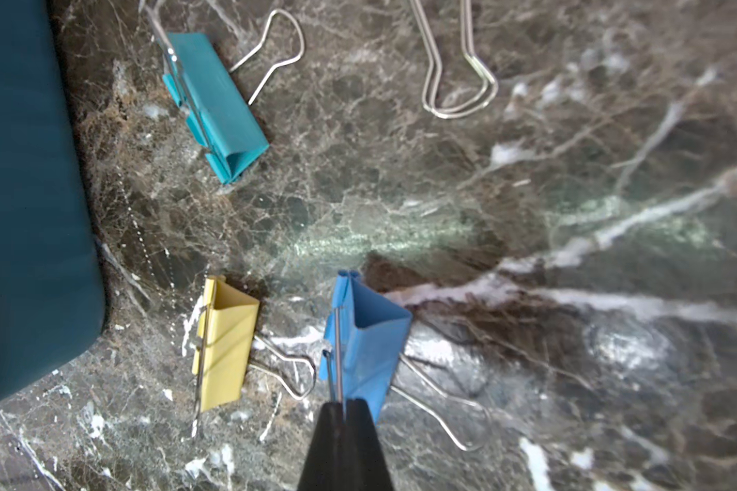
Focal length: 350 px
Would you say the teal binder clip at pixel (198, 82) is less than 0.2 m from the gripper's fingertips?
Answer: Yes.
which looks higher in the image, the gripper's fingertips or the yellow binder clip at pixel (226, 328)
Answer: In the image, the yellow binder clip at pixel (226, 328) appears higher than the gripper's fingertips.
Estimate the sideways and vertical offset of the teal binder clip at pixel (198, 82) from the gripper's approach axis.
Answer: In the gripper's frame, pointing the fingers straight at the teal binder clip at pixel (198, 82) calls for a shift of 0.052 m left and 0.074 m up.
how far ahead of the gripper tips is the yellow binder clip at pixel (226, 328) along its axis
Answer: The approach depth from the fingertips to the yellow binder clip at pixel (226, 328) is about 0.048 m.
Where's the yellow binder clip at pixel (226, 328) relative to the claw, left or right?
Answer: From the hand's current position, the yellow binder clip at pixel (226, 328) is to the left.
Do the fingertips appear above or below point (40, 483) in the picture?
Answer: The fingertips appear above point (40, 483) in the picture.
